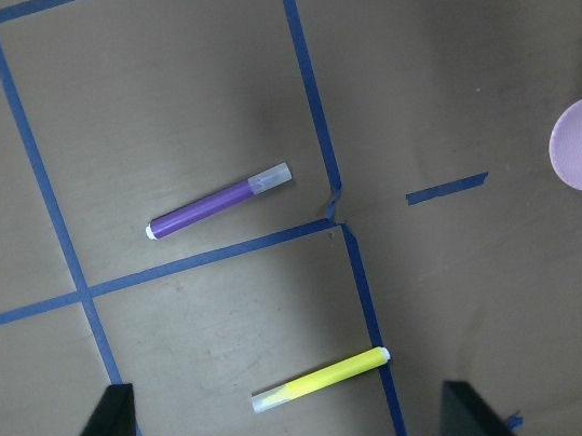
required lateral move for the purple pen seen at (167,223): left
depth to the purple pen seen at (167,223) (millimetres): 424
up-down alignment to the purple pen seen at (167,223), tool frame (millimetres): up: 17
